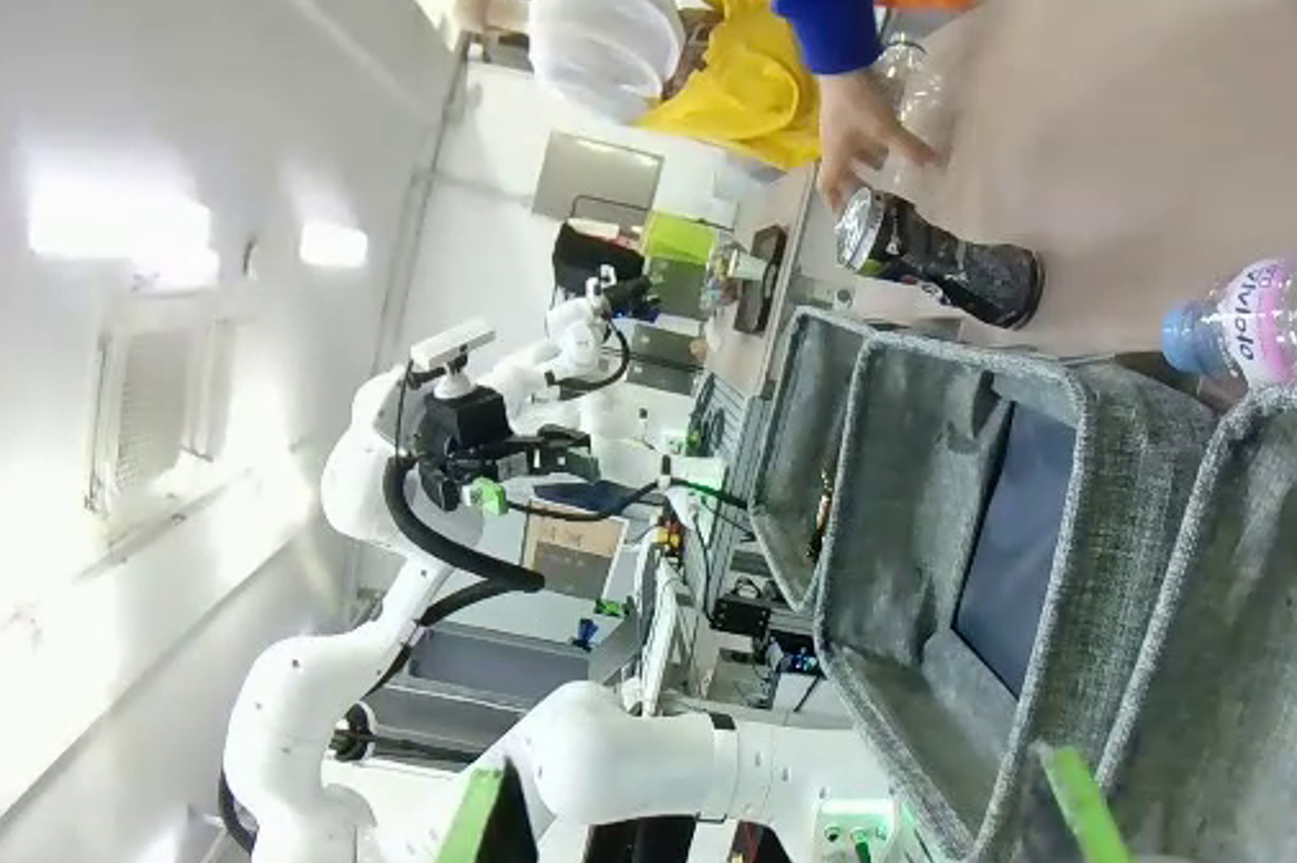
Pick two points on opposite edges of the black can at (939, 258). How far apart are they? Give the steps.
Physical span ~ 14.1 cm
Edge pixels: (842, 220), (1040, 299)
Apparent span = sqrt((1040 - 842)**2 + (299 - 220)**2) = 213 px
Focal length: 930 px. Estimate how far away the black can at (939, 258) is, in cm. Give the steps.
Depth = focal length * physical span / apparent span = 930 * 14.1 / 213 = 61.6 cm
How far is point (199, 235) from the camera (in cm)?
281.0
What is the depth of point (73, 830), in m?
2.476
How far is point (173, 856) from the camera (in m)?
3.269
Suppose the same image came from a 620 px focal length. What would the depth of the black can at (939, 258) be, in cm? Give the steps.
Depth = focal length * physical span / apparent span = 620 * 14.1 / 213 = 41.0 cm
